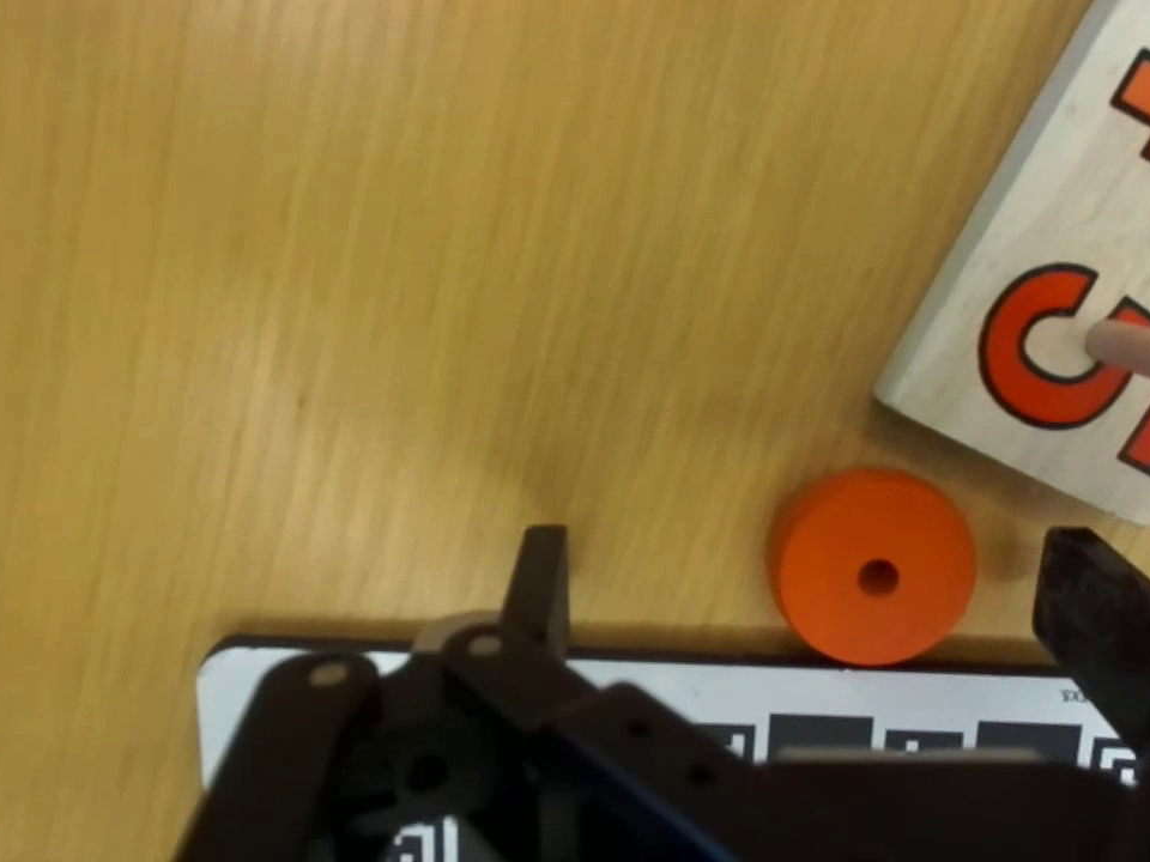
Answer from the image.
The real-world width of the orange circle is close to 38 mm.
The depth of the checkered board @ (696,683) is 168 mm.
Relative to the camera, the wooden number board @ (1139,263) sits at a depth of 140 mm.
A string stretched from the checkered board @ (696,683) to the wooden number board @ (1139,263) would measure 105 mm.
